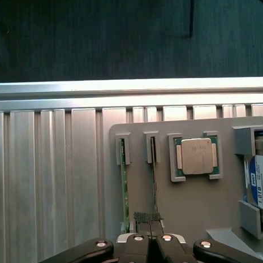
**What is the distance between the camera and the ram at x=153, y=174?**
260 millimetres

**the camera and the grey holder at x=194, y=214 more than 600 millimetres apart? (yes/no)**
No

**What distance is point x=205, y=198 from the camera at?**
281 millimetres

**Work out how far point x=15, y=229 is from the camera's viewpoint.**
284 millimetres

